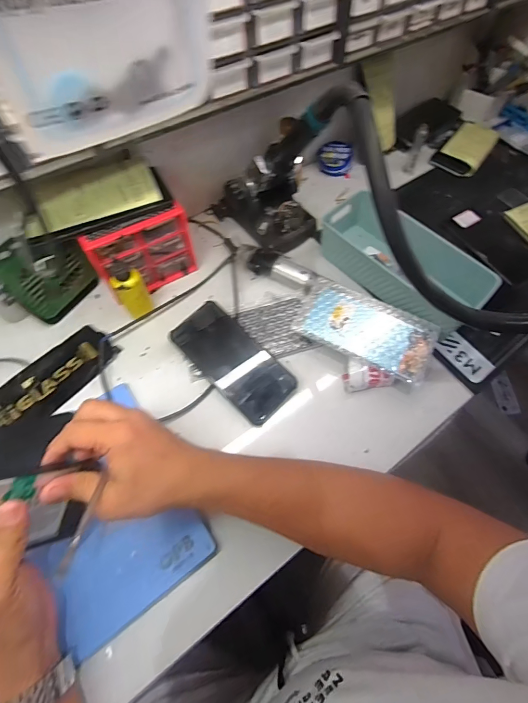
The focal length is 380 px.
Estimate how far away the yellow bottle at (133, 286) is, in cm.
48.4
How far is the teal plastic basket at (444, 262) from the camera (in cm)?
54.7
